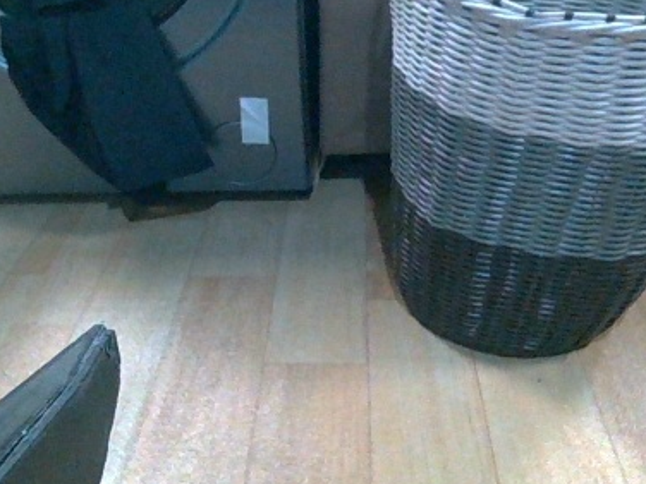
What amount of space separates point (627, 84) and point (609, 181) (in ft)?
0.347

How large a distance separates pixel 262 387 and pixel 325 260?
0.825 feet

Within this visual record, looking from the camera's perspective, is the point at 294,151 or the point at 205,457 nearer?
the point at 205,457

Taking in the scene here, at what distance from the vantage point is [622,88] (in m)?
0.622

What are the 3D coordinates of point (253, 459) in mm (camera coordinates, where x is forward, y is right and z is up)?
(740, -73, -228)

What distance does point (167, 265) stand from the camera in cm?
102.0

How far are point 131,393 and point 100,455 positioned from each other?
766mm

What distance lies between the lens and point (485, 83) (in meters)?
0.669

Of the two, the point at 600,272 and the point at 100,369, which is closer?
the point at 100,369

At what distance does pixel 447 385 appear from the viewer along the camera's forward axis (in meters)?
0.820

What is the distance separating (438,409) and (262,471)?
0.689 ft

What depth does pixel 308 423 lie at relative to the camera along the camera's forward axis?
77.9cm

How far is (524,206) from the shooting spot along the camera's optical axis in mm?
725

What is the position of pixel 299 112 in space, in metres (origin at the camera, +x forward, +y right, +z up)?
(1.008, -0.035, 0.193)

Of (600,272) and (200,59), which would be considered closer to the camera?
(600,272)

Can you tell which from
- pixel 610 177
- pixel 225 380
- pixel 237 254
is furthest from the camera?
pixel 237 254

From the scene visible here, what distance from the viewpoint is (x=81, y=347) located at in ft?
0.312

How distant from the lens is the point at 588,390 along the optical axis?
31.79 inches

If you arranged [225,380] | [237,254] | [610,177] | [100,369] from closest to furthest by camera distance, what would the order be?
[100,369] → [610,177] → [225,380] → [237,254]

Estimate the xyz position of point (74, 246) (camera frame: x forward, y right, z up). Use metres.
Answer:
(1.063, -0.385, -0.006)

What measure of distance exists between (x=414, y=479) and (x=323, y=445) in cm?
10.3

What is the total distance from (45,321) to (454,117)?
602mm

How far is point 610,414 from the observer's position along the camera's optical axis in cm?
77.9
